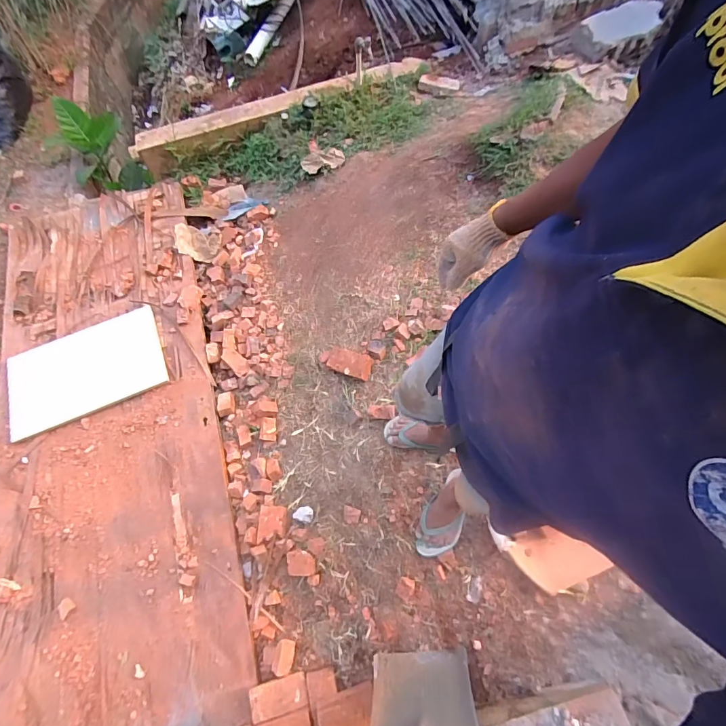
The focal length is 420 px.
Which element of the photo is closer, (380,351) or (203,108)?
(380,351)

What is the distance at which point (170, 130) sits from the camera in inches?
68.30

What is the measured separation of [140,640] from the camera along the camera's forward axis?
1.189 m

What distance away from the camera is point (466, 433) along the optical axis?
18.88 inches

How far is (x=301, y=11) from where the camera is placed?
83.60 inches

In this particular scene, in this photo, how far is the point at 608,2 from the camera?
5.897 ft

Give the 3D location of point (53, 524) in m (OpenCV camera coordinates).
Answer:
(-0.972, 0.508, 1.284)

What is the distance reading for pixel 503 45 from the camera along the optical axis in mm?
1902

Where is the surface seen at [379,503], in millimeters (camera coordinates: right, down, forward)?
(49, 425, 1265)

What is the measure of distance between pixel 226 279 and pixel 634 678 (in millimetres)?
1735

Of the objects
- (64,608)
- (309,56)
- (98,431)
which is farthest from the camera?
(309,56)

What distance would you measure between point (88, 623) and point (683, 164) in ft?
5.280

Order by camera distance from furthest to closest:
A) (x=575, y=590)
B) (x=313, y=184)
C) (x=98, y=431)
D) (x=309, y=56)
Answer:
(x=309, y=56) > (x=313, y=184) > (x=98, y=431) > (x=575, y=590)

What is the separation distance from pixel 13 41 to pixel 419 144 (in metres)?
1.886

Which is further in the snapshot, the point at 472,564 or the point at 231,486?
the point at 231,486

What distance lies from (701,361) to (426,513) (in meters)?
1.110

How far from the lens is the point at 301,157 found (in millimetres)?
1804

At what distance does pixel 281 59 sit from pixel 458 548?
2.358 m

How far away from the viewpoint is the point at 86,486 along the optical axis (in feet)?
4.393

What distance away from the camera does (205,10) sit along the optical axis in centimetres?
217.3

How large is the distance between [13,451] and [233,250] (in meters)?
1.057

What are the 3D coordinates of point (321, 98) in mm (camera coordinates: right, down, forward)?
(-178, -1135, 1787)

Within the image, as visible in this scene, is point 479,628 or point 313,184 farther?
point 313,184
